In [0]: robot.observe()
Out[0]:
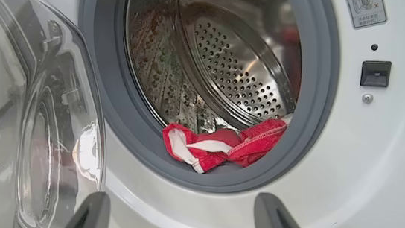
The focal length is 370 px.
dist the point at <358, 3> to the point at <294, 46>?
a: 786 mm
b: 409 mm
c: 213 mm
b: 409 mm
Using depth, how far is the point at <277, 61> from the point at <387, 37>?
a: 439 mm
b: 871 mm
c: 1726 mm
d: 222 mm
a: 439 mm
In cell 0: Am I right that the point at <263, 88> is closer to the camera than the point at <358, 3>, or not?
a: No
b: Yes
a: No
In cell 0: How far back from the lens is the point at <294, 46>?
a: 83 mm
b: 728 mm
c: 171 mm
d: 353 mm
b: 728 mm
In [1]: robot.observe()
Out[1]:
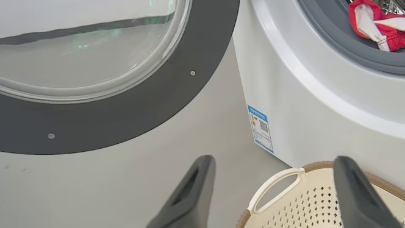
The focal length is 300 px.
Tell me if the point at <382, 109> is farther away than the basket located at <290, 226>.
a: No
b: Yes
a: No
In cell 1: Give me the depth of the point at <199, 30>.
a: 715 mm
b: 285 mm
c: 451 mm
c: 451 mm
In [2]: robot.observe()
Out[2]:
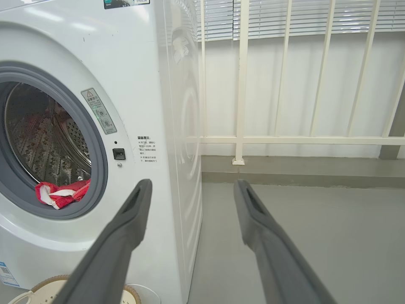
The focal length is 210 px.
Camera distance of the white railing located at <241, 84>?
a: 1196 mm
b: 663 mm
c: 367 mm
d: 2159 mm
a: 1196 mm
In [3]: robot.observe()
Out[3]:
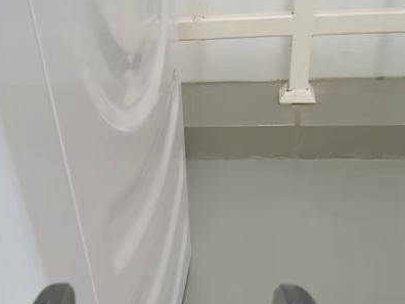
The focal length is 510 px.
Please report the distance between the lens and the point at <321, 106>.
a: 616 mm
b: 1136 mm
b: 1136 mm
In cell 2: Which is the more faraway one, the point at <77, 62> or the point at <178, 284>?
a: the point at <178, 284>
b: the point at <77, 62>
a: the point at <178, 284>
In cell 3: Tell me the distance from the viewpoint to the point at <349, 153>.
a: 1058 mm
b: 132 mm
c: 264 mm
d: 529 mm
a: 1058 mm
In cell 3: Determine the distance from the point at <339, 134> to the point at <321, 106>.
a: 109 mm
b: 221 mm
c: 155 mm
a: 109 mm
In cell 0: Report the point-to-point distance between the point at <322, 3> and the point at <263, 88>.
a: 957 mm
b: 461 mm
b: 461 mm
